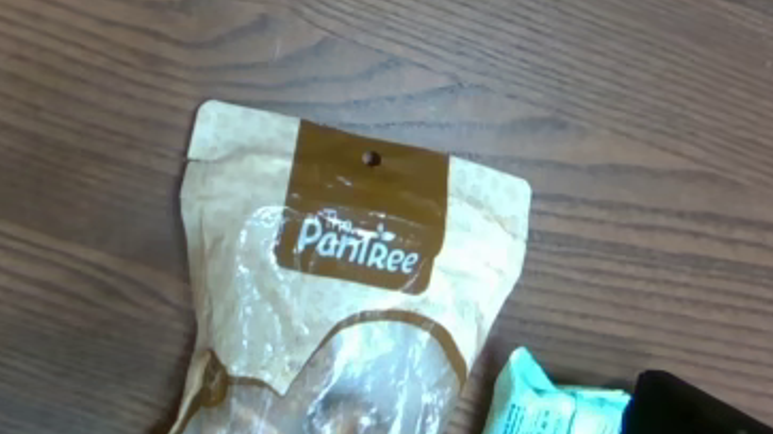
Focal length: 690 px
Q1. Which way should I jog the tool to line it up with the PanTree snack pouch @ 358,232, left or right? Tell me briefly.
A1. right

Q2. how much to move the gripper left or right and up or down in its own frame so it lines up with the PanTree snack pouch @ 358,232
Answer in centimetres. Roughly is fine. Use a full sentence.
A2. It's 3 centimetres right and 8 centimetres down in the gripper's frame.

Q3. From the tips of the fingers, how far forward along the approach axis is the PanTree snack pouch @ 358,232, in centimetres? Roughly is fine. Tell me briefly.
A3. Approximately 17 centimetres.

